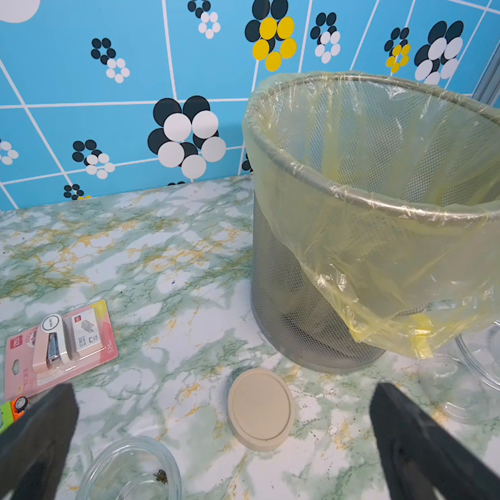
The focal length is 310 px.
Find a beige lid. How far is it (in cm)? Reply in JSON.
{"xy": [259, 397], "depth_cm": 37.4}
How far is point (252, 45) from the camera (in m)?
0.562
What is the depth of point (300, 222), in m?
0.253
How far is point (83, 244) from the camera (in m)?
0.561
